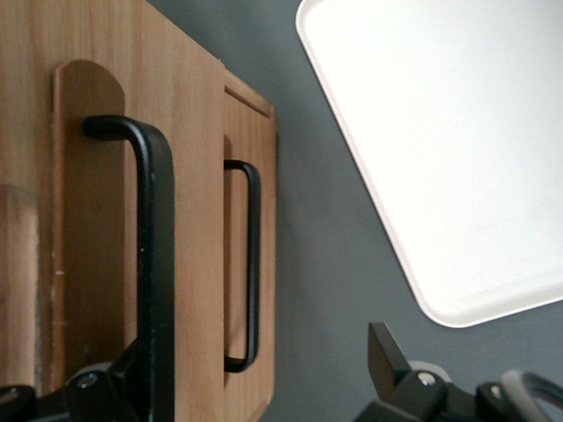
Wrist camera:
(1) The spot at pixel [81, 35] is how far from the camera in centimetres? Leave out the unit.
Solution: 14.9
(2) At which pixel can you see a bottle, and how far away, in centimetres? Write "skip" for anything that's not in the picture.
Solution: skip
